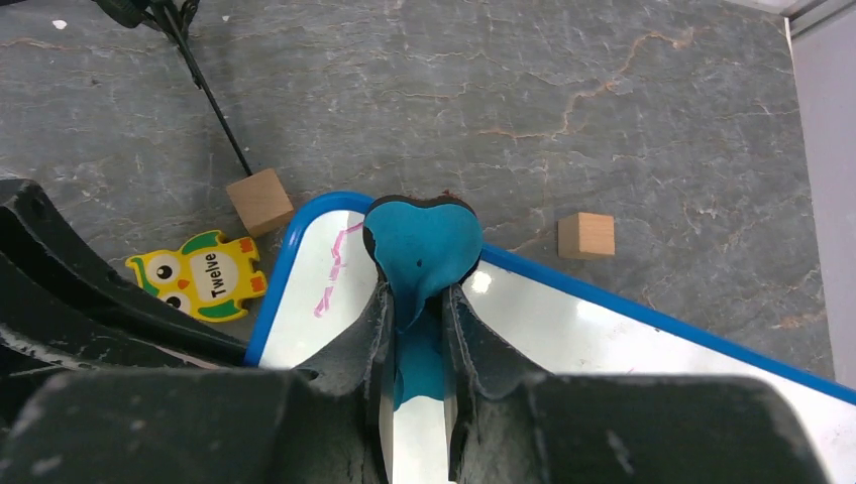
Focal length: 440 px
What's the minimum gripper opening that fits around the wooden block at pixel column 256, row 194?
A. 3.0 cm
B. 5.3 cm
A
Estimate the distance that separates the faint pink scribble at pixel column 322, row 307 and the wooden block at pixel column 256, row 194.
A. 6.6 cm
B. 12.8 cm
B
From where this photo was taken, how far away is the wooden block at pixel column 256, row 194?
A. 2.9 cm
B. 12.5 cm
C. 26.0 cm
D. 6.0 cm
C
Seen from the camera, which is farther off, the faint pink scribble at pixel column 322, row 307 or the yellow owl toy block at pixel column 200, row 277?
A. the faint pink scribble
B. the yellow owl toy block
B
